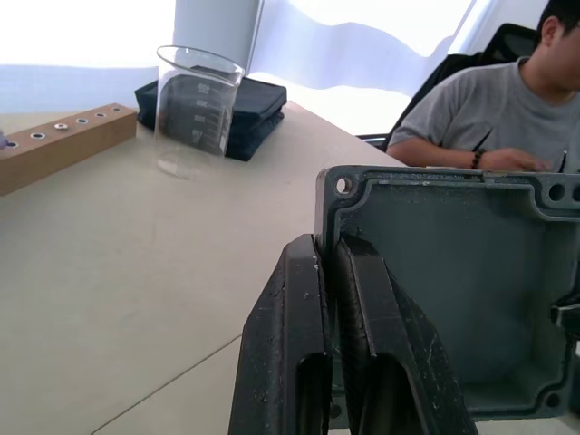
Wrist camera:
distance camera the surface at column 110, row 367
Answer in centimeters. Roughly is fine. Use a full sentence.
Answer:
In this image, the depth of the surface at column 110, row 367 is roughly 22 cm.
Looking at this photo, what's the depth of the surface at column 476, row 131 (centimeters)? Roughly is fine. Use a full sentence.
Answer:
Seen from the camera, the surface at column 476, row 131 lies at a depth of 88 cm.
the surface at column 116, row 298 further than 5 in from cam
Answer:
yep
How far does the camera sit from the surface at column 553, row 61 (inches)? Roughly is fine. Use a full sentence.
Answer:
Along the camera's viewing axis, the surface at column 553, row 61 is 32 in out.
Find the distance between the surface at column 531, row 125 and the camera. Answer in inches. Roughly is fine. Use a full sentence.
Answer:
The range from the camera to the surface at column 531, row 125 is 34 in.
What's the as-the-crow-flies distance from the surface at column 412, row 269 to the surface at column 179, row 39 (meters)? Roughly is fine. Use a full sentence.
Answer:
The distance separating the surface at column 412, row 269 and the surface at column 179, row 39 is roughly 0.86 m.
